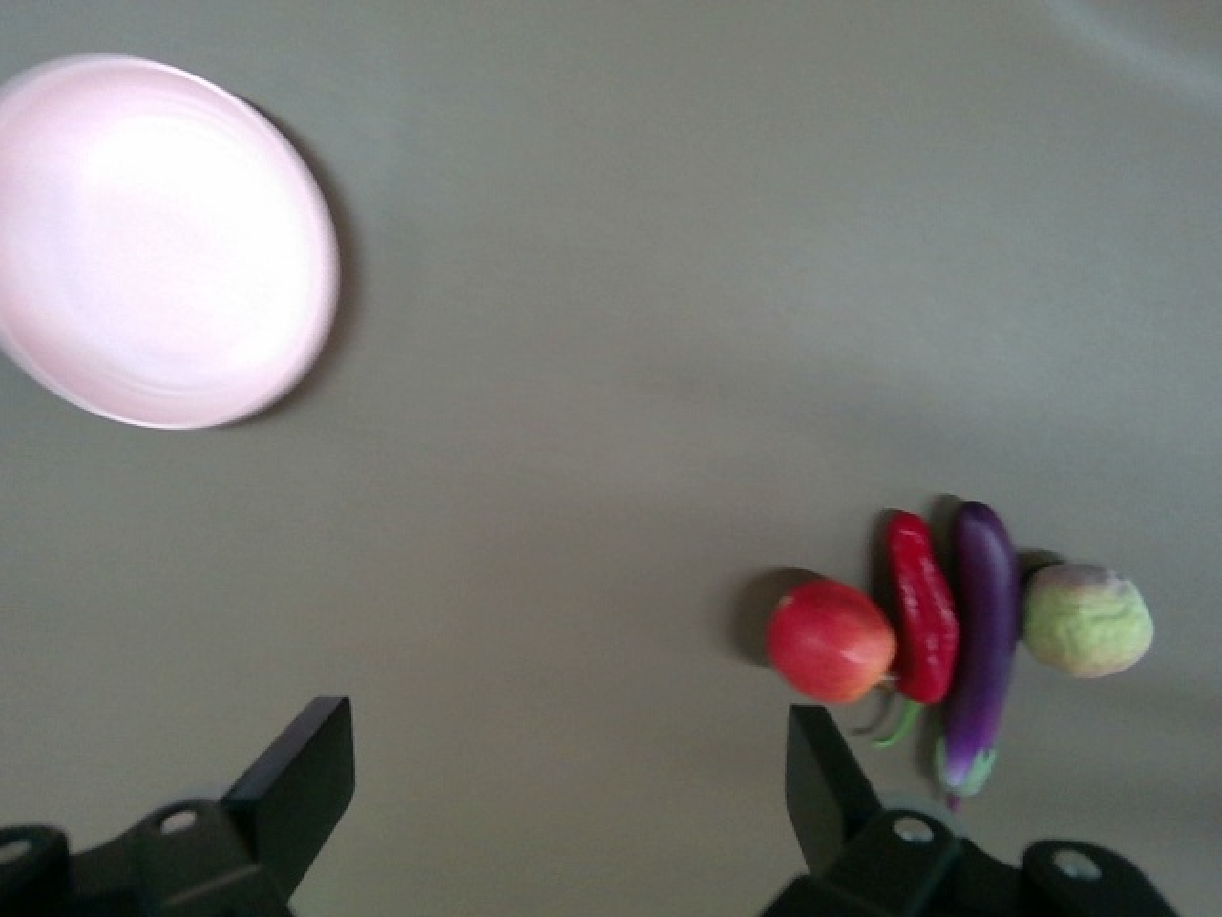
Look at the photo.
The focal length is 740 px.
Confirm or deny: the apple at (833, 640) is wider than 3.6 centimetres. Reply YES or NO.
YES

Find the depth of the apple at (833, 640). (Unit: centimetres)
45.5

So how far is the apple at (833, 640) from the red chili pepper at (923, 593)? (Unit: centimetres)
7.4

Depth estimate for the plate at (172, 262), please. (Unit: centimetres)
42.3

